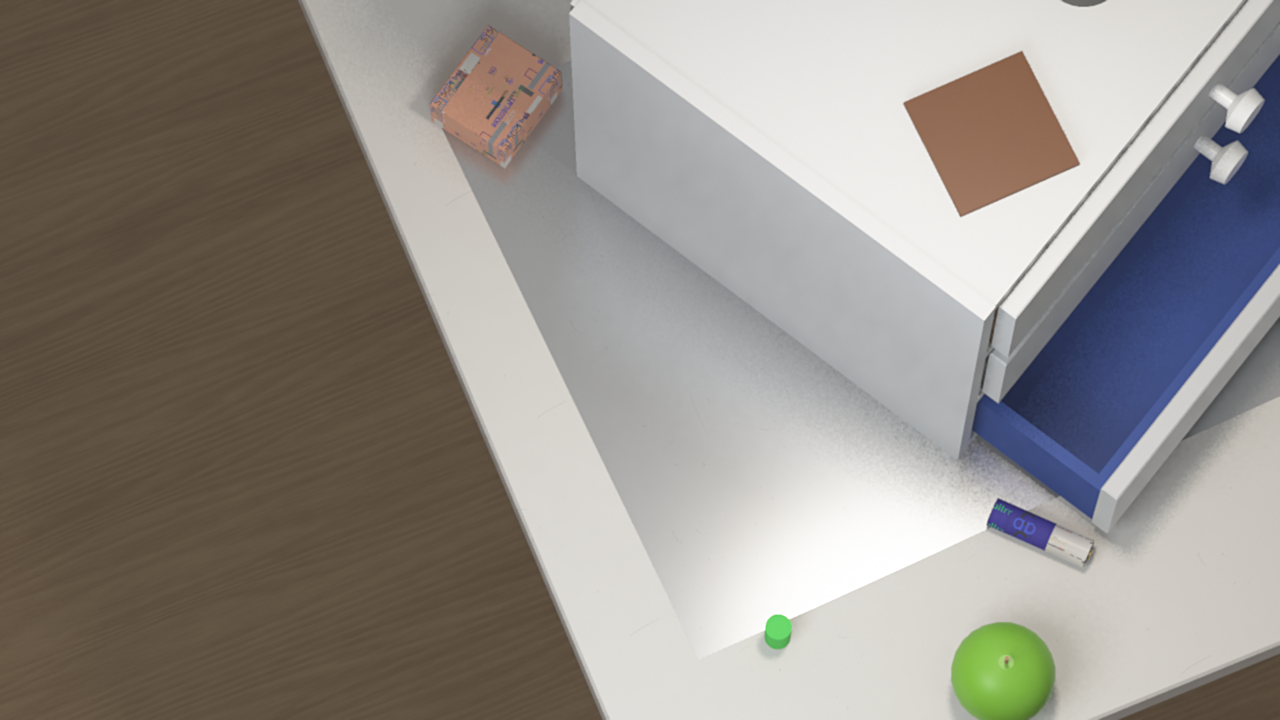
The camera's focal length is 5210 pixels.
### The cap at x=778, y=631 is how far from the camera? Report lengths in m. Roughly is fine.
3.2 meters from the camera.

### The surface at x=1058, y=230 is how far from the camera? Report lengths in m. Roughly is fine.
3.0 meters from the camera.

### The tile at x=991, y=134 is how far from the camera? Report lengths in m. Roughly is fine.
3.0 meters from the camera.

